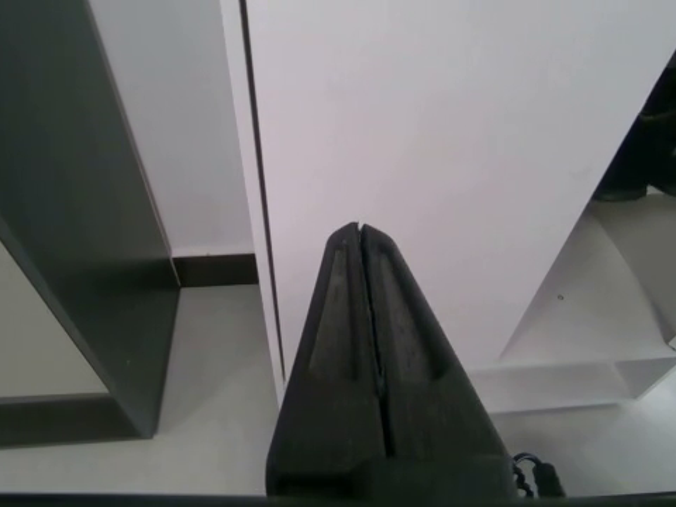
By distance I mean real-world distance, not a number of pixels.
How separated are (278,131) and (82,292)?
26.8 centimetres

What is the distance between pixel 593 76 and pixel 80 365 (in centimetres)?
49.3

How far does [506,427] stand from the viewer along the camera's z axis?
62.9 centimetres

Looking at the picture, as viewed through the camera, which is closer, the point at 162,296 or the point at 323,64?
the point at 323,64

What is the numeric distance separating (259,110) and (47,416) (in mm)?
499

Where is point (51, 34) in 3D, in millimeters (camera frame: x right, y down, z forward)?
(-247, -188, 386)

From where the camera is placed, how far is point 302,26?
0.791 feet

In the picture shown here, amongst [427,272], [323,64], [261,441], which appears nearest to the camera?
[323,64]

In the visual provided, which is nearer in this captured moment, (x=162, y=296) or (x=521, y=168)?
(x=521, y=168)

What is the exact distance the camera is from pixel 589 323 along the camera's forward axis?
570mm

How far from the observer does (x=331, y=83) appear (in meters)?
0.266

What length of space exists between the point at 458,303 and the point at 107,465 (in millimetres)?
475

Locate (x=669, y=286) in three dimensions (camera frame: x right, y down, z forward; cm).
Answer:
(39.1, 3.9, 54.9)

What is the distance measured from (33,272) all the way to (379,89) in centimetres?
29.7

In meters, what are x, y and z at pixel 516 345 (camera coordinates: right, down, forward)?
(0.212, 0.110, 0.552)

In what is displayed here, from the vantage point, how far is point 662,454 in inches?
23.91

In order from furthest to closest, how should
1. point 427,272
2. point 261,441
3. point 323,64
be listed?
point 261,441, point 427,272, point 323,64

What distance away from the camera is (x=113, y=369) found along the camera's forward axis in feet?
1.571

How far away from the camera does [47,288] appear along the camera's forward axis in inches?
14.35

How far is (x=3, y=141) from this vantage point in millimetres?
318

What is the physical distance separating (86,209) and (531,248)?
0.412 metres

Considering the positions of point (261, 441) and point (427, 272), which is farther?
point (261, 441)

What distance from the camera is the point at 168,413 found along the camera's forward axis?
2.006 feet
